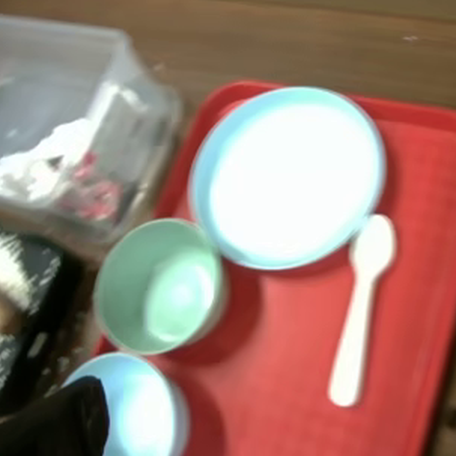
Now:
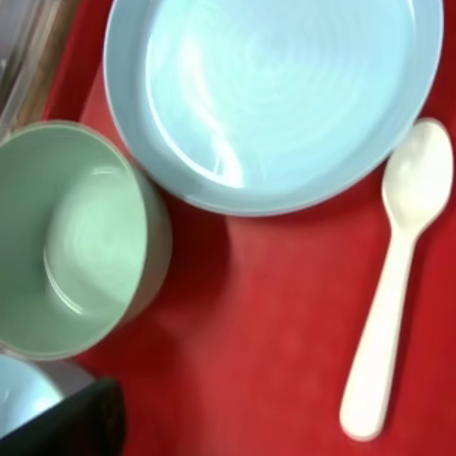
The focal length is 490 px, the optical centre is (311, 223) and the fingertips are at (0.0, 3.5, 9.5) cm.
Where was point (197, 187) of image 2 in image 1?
[243, 256]
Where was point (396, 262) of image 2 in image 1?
[361, 296]
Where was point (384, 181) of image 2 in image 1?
[351, 251]
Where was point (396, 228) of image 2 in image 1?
[360, 276]
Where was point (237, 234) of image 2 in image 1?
[265, 285]
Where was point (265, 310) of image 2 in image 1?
[283, 330]
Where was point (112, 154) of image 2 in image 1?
[197, 236]
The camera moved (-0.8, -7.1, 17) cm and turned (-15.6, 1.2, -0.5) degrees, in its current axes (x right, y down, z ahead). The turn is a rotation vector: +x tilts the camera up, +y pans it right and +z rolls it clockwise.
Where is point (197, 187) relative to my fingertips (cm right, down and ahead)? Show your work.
In image 1: (243, 256)
Lens distortion: small
Without the rotation = (243, 256) rotated by (15.6, -1.2, 0.5) degrees = (231, 120)
Shift in y = 120 − 187 = -67 px
Pixels from centre = 120 − 223 = -103 px
Depth = (focal length × move down − pixels from centre × move ahead) / shift = (490 × (-7.1) − (-103) × 17) / (-67) = (-3479 − (-1751)) / (-67) = -1728 / (-67) = 25.8 cm
Right of the camera = (x − centre x) × depth / focal length = (197 − 311) × 25.8 / 490 = -6.0 cm
Down from the camera = (y − centre y) × depth / focal length = (187 − 223) × 25.8 / 490 = -1.9 cm
Offset = (right, down, depth) − fingertips = (-6.0, -1.9, 25.8) − (0.0, 3.5, 9.5) = (-6.0, -5.4, 16.3) cm
If I closed now, would that point be between the fingertips? no
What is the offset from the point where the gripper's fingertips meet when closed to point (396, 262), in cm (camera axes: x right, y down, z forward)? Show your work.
In image 1: (361, 296)
Lens distortion: small
Without the rotation = (361, 296) rotated by (15.6, -1.2, 0.5) degrees = (350, 162)
Shift in y = 162 − 262 = -100 px
Pixels from centre = 162 − 223 = -61 px
Depth = (focal length × move down − pixels from centre × move ahead) / shift = (490 × (-7.1) − (-61) × 17) / (-100) = (-3479 − (-1037)) / (-100) = -2442 / (-100) = 24.4 cm
Right of the camera = (x − centre x) × depth / focal length = (396 − 311) × 24.4 / 490 = 4.2 cm
Down from the camera = (y − centre y) × depth / focal length = (262 − 223) × 24.4 / 490 = 1.9 cm
Offset = (right, down, depth) − fingertips = (4.2, 1.9, 24.4) − (0.0, 3.5, 9.5) = (4.2, -1.6, 14.9) cm
If I closed now, would that point be between the fingertips? no
